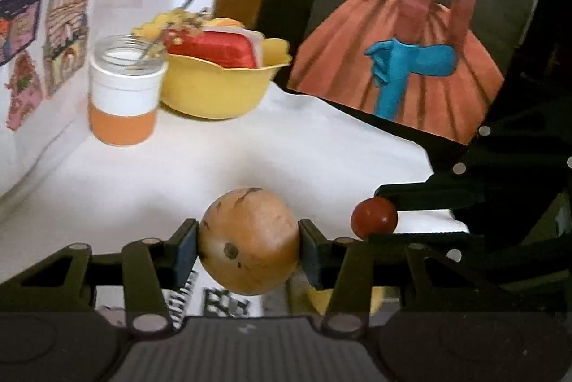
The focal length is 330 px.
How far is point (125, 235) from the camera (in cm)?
26.6
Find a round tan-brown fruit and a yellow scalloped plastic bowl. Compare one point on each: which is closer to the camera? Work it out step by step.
Round tan-brown fruit: at (248, 234), depth ≈ 13.0 cm
Yellow scalloped plastic bowl: at (198, 88), depth ≈ 39.1 cm
Compare the depths: 13.0 < 39.1
Closer: round tan-brown fruit
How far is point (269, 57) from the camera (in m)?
0.467
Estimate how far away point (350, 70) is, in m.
0.793
